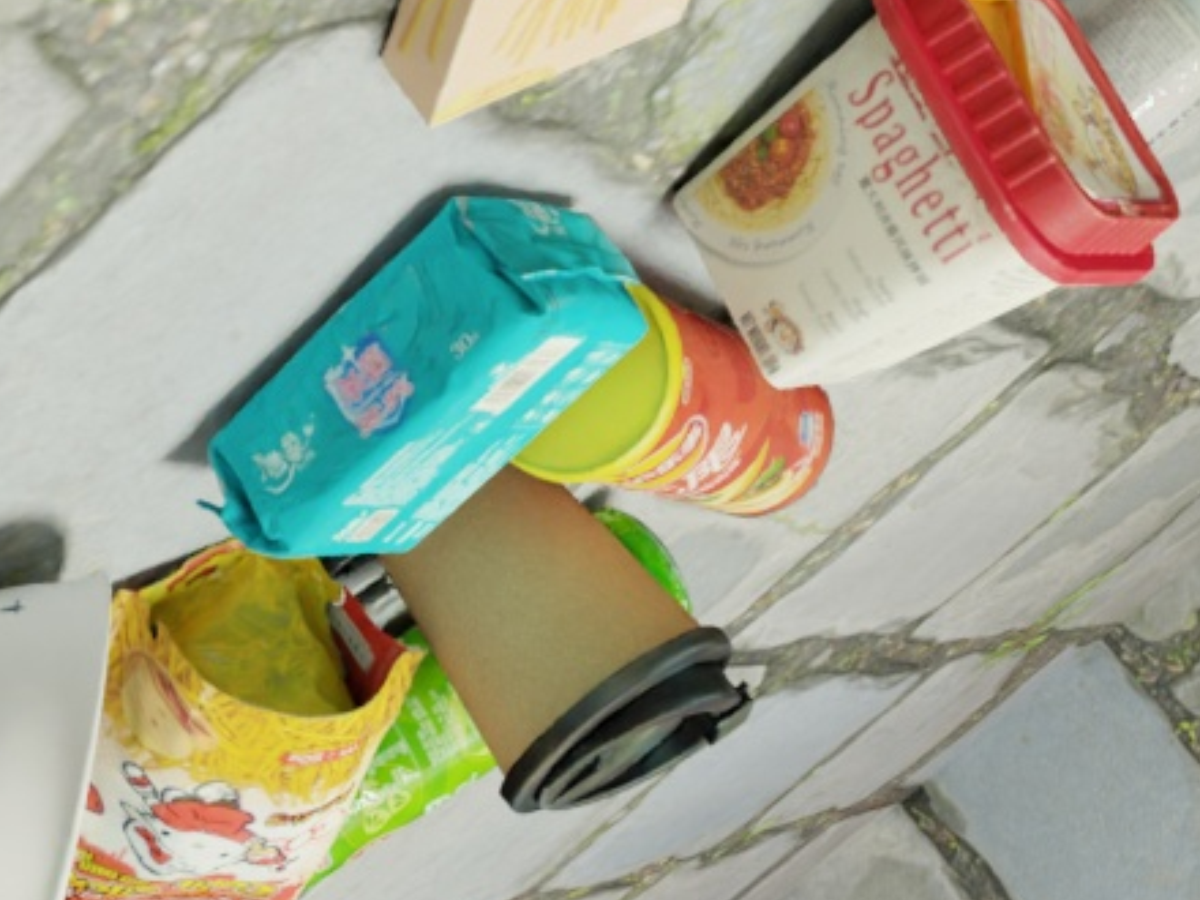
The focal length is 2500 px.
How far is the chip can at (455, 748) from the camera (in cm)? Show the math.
Edge pixels: (644, 522), (308, 885)
Physical size across the line of sight ≈ 20.4 cm
Size in pixels = √((644 - 308)² + (885 - 522)²) = 495 px
Distance from the camera = focal length · physical size / size in pixels = 2500 · 20.4 / 495 = 103.0 cm
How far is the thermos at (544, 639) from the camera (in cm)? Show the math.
Edge pixels: (492, 479), (649, 780)
Physical size across the line of sight ≈ 11.5 cm
Size in pixels = √((649 - 492)² + (780 - 479)²) = 339 px
Distance from the camera = focal length · physical size / size in pixels = 2500 · 11.5 / 339 = 84.8 cm
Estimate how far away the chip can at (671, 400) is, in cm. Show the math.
Edge pixels: (596, 381), (786, 506)
Physical size across the line of sight ≈ 8.1 cm
Size in pixels = √((786 - 596)² + (506 - 381)²) = 227 px
Distance from the camera = focal length · physical size / size in pixels = 2500 · 8.1 / 227 = 89.2 cm
